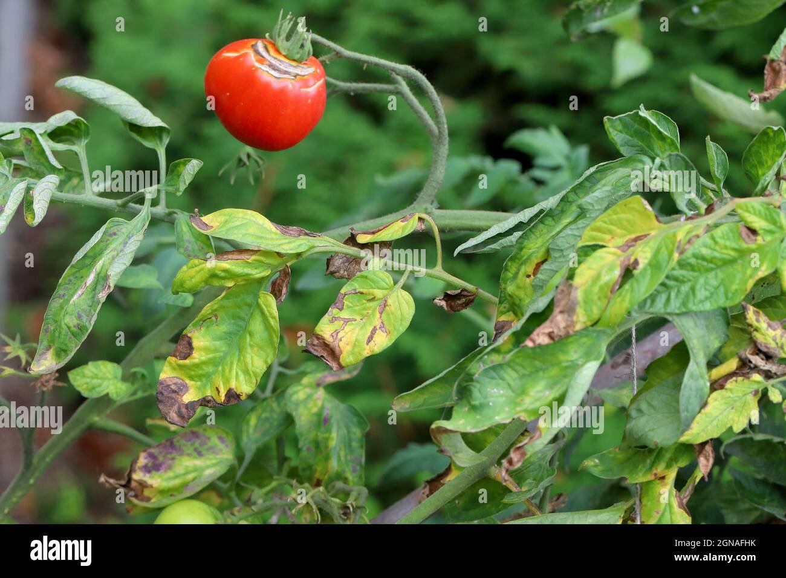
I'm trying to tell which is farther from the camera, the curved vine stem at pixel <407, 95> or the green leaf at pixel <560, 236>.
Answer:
the curved vine stem
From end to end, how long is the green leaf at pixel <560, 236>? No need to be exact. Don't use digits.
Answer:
ten centimetres
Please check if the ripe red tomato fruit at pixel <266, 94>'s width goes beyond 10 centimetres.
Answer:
no
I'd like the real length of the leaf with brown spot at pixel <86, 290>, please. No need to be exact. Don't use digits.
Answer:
nine centimetres
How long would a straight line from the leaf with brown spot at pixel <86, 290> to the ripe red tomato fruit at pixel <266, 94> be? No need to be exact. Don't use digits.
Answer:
sixteen centimetres
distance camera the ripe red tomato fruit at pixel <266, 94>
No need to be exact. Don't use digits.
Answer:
sixty-one centimetres
